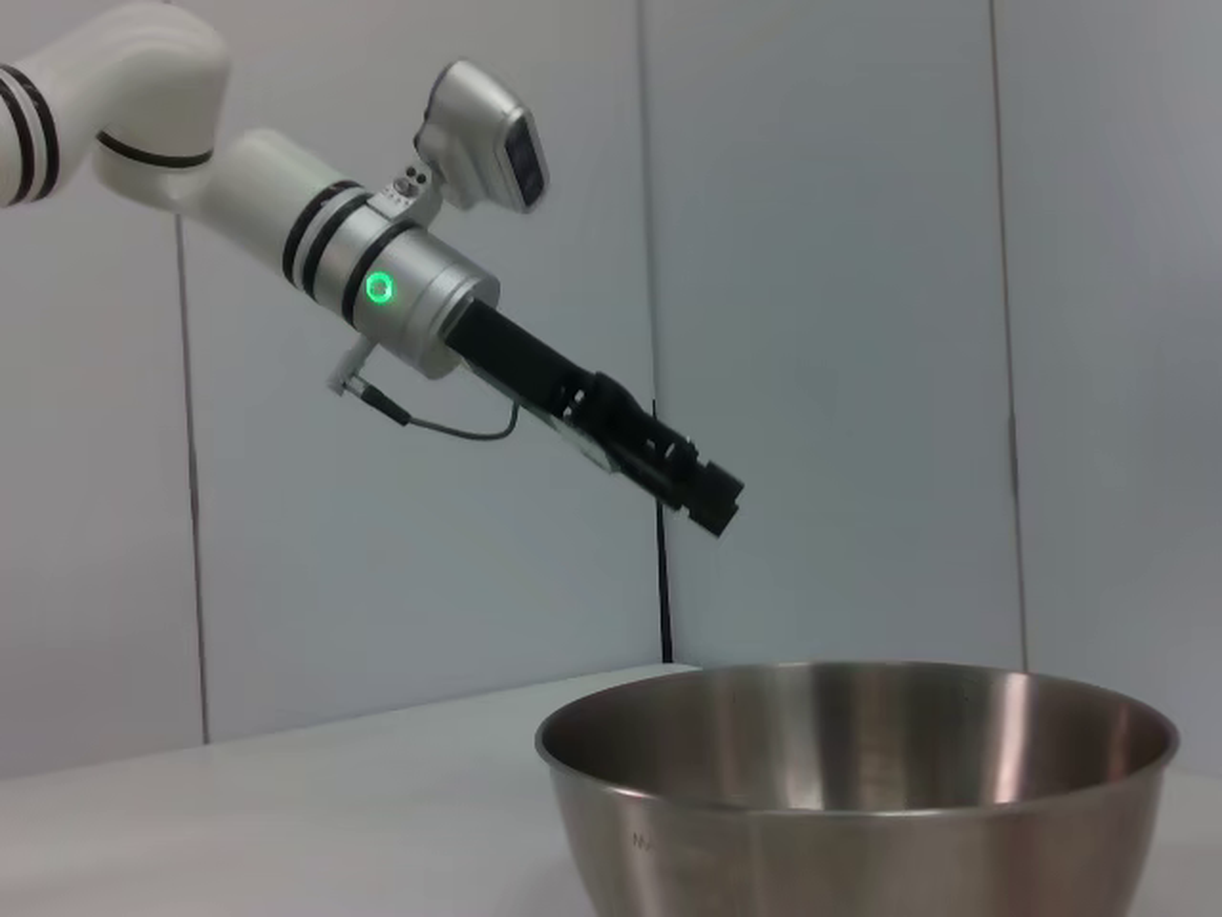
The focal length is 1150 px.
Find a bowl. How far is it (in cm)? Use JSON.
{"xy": [821, 788], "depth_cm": 50.1}
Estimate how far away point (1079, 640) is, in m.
0.687
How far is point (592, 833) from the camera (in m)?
0.361
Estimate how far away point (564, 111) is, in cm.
100.2
